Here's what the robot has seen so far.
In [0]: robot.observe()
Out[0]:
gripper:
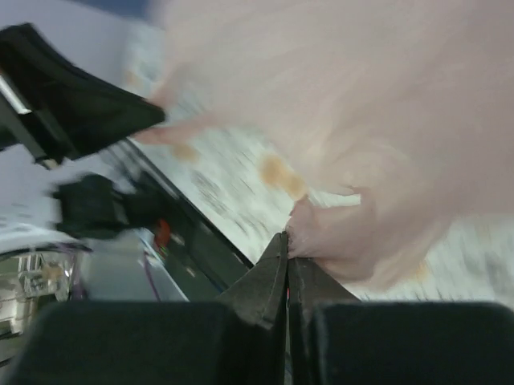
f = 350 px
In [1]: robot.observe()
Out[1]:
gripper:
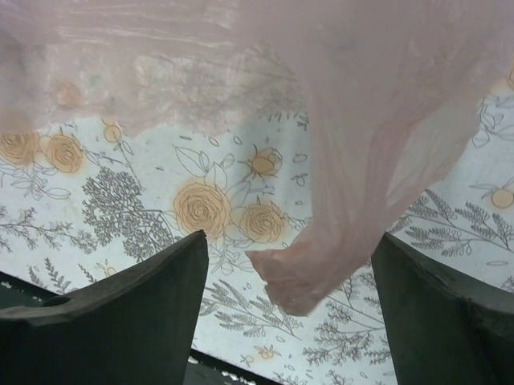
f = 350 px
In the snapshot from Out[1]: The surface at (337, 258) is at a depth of 20.4 centimeters.
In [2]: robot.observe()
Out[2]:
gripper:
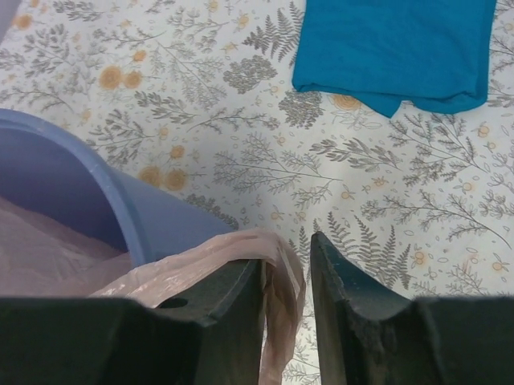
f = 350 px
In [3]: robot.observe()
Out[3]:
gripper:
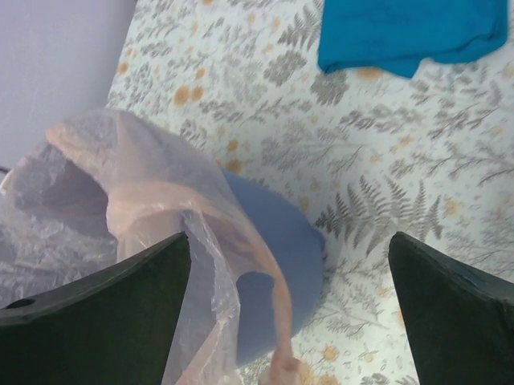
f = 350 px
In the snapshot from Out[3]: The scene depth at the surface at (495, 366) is 6.7 centimeters.
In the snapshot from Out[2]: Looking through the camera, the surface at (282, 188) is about 42.7 centimeters away.
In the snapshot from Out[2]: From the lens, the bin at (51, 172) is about 24.3 centimeters away.
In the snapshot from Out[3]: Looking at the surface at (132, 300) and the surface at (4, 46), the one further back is the surface at (4, 46).
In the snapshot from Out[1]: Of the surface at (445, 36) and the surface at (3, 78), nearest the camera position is the surface at (445, 36).
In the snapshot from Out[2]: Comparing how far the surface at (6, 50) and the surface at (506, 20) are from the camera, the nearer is the surface at (506, 20).
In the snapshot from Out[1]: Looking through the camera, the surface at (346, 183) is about 19.9 centimeters away.
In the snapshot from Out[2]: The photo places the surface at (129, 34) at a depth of 55.2 centimeters.
